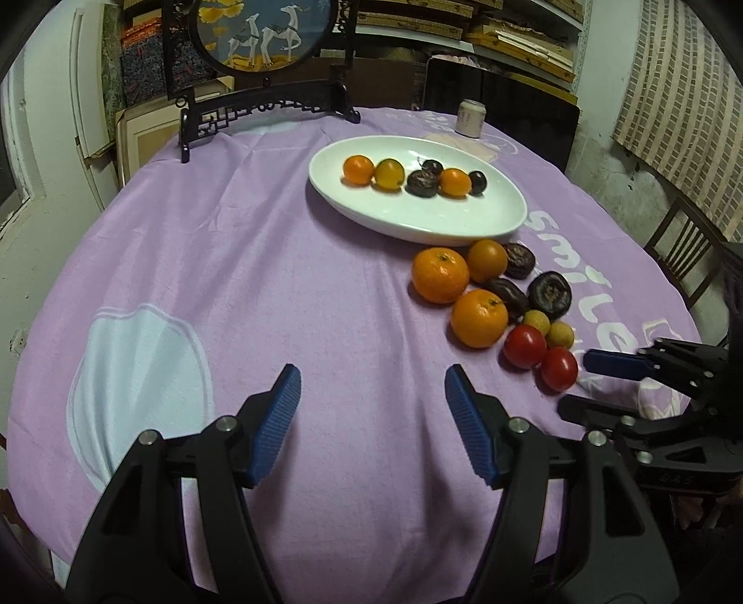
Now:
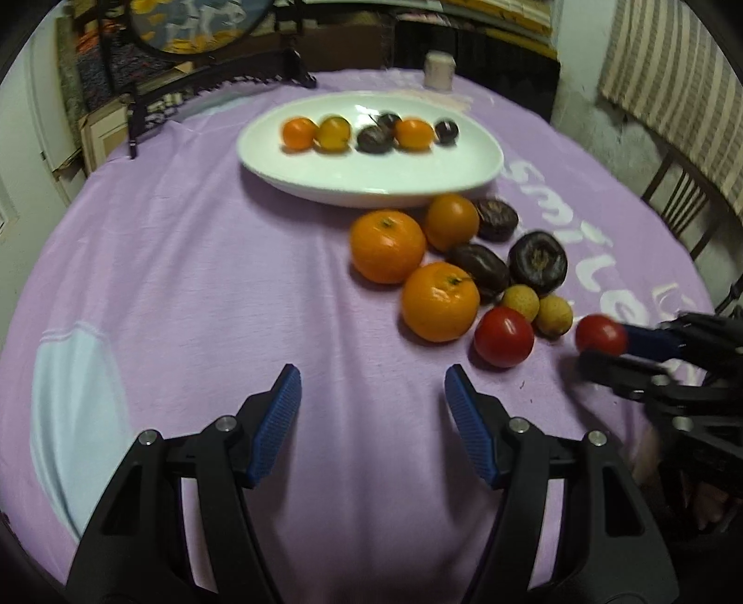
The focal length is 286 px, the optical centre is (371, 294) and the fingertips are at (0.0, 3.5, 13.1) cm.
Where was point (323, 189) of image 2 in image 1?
[383, 222]
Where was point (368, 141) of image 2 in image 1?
[417, 184]
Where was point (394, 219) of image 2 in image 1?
[448, 255]
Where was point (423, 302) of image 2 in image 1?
[471, 316]
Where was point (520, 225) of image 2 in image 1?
[536, 266]
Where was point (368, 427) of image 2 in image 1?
[429, 405]
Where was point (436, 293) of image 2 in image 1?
[480, 310]
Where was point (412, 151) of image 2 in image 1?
[452, 197]
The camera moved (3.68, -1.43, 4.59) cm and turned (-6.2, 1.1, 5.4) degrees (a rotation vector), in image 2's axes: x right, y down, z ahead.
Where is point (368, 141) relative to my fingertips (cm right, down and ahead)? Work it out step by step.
In image 1: (417, 184)
Lens distortion: too large to triangulate
Depth ≈ 24.6 cm
Right of the camera ≈ -0.2 cm
Down from the camera ≈ -14.7 cm
From the fingertips = (right, down, depth) - fingertips = (-0.2, -14.7, 24.6) - (0.0, 3.5, 13.1) = (-0.2, -18.2, 11.5) cm
Between the fingers? no
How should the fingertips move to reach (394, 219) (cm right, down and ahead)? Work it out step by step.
In image 1: (448, 255)
Lens distortion: too large to triangulate
Depth ≈ 15.6 cm
Right of the camera = (x - centre x) * depth / focal length = (394 - 371) * 15.6 / 286 = 1.3 cm
Down from the camera = (y - centre y) * depth / focal length = (219 - 294) * 15.6 / 286 = -4.1 cm
From the fingertips = (right, down, depth) - fingertips = (1.3, -4.1, 15.6) - (0.0, 3.5, 13.1) = (1.3, -7.6, 2.5) cm
Between the fingers? no
